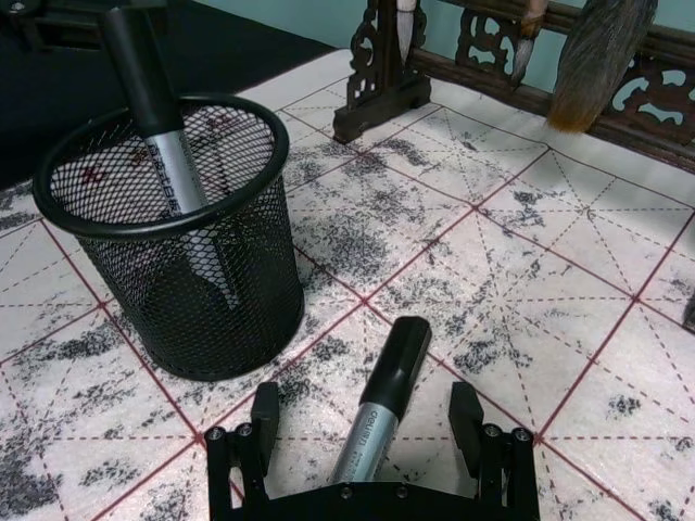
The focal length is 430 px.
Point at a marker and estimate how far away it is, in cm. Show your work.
Position in the image: (387, 393)
Endpoints: (361, 394), (405, 411)
Size in pixels = √((405 − 361)² + (411 − 394)²) = 47 px
Physical size ≈ 1.9 cm
Depth = focal length × physical size / size in pixels = 430 × 1.9 / 47 = 17.4 cm
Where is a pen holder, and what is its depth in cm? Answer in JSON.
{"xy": [98, 185], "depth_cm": 17.7}
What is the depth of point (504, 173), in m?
0.297
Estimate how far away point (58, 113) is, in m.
0.371
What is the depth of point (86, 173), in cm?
17.0
